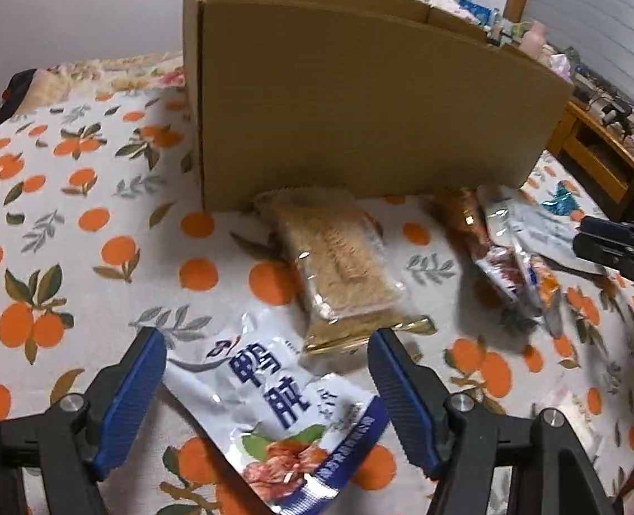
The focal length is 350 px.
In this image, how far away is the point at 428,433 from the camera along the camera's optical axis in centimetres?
7.3

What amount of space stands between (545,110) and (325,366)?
261 millimetres

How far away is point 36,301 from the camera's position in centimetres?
13.3

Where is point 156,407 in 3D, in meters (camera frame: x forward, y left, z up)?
(0.121, 0.064, -0.063)

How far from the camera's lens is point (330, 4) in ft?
1.012

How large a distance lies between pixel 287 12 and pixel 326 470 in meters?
0.179

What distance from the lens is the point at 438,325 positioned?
178 mm

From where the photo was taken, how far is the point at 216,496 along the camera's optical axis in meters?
0.104

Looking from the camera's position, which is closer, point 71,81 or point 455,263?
point 455,263

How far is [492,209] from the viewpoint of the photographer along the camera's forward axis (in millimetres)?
238

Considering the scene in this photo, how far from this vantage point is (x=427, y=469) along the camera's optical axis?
0.221 feet

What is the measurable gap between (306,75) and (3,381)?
20.6 cm

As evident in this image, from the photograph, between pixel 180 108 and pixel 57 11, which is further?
pixel 57 11

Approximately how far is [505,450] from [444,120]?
18.8cm

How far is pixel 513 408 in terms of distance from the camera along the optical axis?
151 mm

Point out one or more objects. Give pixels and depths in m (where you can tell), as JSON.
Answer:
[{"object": "blue-white pouch", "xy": [277, 417], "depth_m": 0.115}, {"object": "clear biscuit pack", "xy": [339, 262]}, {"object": "bedspread", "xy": [47, 262], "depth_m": 0.148}]

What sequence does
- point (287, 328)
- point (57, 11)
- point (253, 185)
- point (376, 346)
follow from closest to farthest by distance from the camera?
point (376, 346), point (287, 328), point (253, 185), point (57, 11)

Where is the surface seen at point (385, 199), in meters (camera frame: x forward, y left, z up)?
(0.239, -0.049, 0.040)
